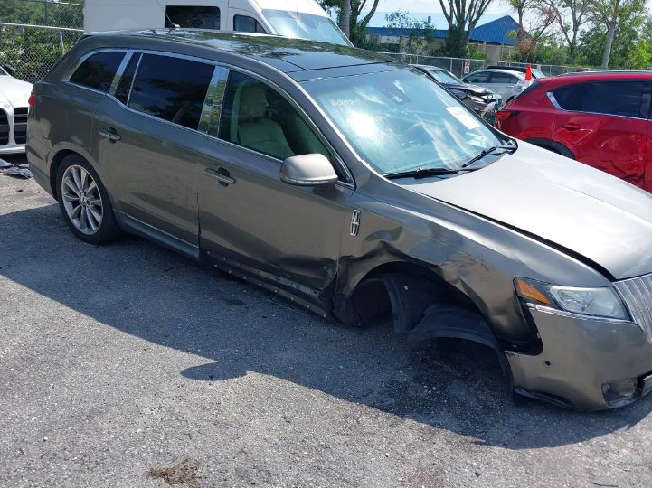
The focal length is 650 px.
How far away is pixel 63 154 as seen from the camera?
5664 mm

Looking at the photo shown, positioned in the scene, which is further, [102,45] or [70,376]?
[102,45]

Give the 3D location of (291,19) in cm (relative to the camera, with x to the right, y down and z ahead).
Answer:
(-60, -391, 1128)

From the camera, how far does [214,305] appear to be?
4595 millimetres

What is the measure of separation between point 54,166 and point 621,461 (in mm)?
4975

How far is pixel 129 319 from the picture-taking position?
4337mm

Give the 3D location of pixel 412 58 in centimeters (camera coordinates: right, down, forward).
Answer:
(329, -705, 2445)

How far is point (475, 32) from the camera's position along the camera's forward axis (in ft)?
184

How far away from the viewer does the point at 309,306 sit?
163 inches

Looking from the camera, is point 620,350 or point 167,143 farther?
point 167,143

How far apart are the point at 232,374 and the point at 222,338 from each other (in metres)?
0.45

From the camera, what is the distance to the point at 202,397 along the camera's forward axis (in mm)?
3476

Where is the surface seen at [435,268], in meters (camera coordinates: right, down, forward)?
(0.59, 0.13, 3.46)

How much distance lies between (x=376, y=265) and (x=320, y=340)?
723 millimetres

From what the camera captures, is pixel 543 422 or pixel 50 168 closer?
pixel 543 422

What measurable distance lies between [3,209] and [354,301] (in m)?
4.46

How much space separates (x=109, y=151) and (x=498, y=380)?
11.2 feet

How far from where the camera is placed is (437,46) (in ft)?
139

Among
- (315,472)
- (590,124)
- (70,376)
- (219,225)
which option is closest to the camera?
(315,472)

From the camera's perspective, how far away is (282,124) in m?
4.18

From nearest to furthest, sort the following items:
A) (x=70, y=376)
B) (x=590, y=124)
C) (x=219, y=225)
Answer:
(x=70, y=376), (x=219, y=225), (x=590, y=124)

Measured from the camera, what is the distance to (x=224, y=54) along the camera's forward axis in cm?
456

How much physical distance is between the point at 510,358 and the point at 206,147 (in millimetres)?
2467
